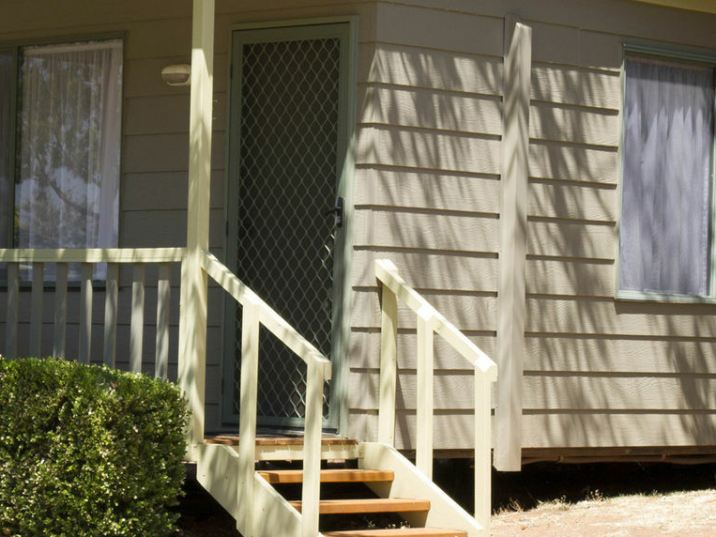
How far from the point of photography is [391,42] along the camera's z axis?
36.5 feet

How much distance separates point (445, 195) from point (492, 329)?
2.97 feet

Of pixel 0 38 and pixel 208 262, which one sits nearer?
pixel 208 262

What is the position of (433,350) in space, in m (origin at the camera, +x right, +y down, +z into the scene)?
(0.43, 0.47, 10.92)

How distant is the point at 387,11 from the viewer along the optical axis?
36.4 feet

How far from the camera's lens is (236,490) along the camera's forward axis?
34.0 feet

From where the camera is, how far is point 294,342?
993 cm

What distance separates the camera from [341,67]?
11.2m

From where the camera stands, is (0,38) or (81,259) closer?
(81,259)

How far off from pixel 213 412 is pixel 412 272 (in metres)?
1.53

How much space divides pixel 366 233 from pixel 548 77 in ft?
5.64

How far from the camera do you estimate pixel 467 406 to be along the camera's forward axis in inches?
456

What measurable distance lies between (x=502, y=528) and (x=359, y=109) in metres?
2.64

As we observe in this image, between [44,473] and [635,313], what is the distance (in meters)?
4.31

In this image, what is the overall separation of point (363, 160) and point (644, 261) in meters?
2.44

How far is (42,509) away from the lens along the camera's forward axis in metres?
10.00

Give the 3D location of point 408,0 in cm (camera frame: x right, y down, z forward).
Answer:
(29, -156, 1121)

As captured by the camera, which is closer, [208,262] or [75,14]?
[208,262]

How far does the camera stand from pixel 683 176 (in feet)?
41.8

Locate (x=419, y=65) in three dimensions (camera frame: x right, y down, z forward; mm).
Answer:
(360, -1194, 11297)

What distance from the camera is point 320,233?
11.5m
